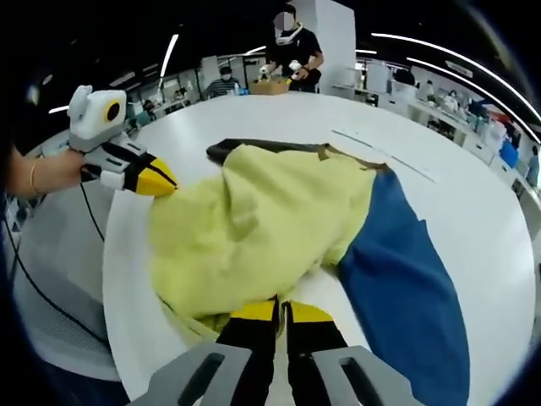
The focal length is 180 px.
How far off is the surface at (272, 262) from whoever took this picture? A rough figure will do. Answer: 0.12 m
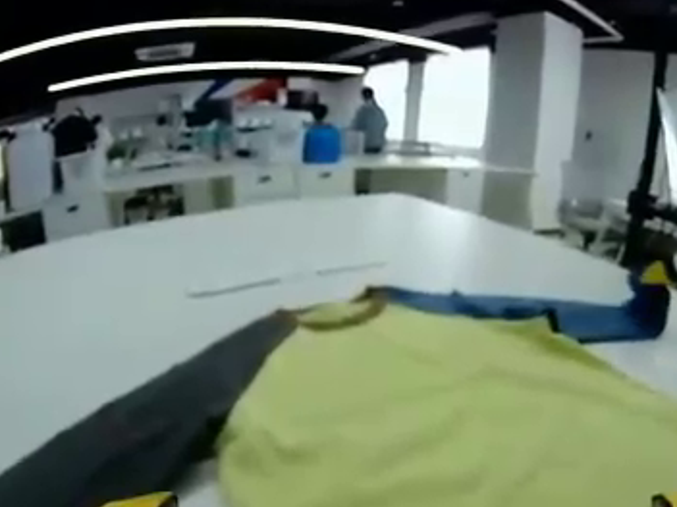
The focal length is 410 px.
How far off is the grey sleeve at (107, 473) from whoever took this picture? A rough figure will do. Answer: 0.21 m
